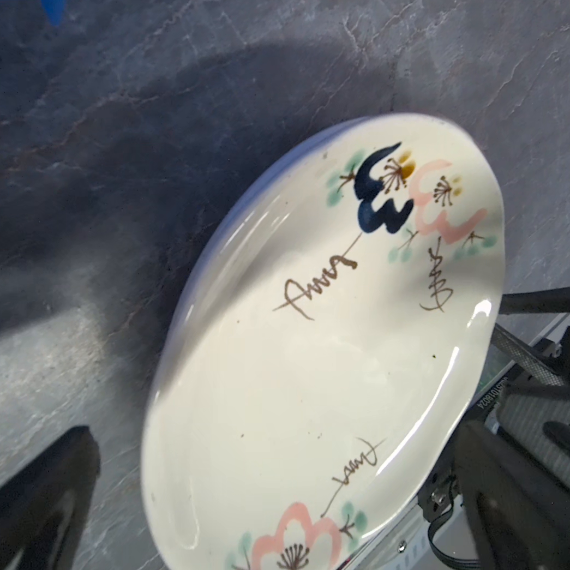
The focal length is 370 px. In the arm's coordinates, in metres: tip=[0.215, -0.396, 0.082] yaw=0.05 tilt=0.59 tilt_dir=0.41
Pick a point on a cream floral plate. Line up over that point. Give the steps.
Cream floral plate: pixel (325, 347)
Spot straight below the gripper: (207, 375)
Error right in the image ~ 0.059 m
Error up in the image ~ -0.013 m (measured parallel to the ground, though from here the point appears above the landing spot)
Image right, in the arm's axes = (cos(yaw), sin(yaw)) = (cos(0.05), sin(0.05)) = (0.999, 0.050)
Image up, in the arm's axes = (-sin(yaw), cos(yaw)) = (-0.050, 0.999)
Move = error right * image right + error up * image up = 0.059 * (0.999, 0.050) + (-0.013) * (-0.050, 0.999) = (0.060, -0.010) m
Goal = tip + move = (0.215, -0.396) + (0.060, -0.010) = (0.275, -0.406) m
Distance to move = sqrt(0.060**2 + (-0.010)**2) = 0.061 m
Lined up already (within 0.02 m)? 0.061 >= 0.02, so no
